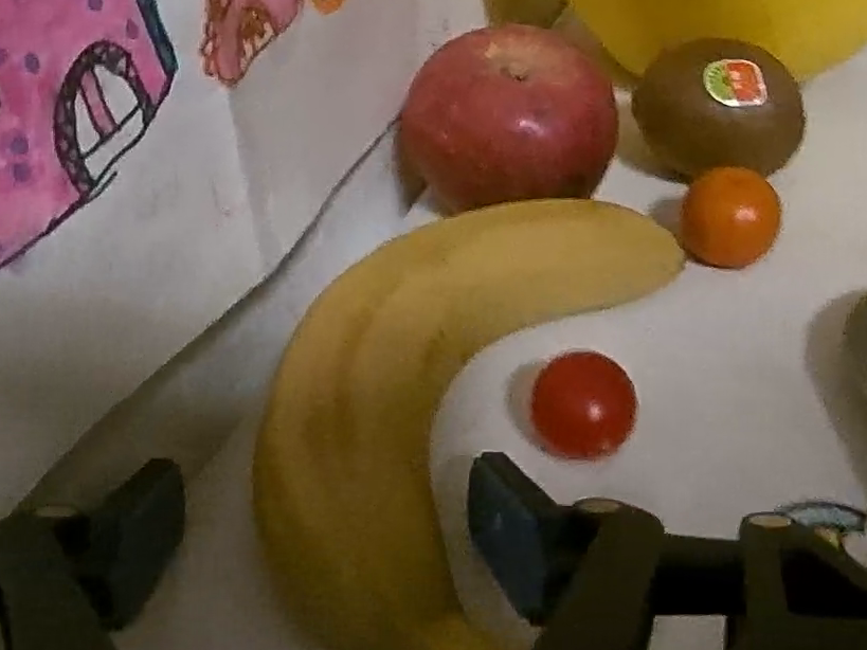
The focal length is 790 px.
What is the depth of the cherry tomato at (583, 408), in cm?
17.9
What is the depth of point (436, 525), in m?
0.145
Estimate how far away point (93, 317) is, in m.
0.139
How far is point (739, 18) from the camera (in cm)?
25.1
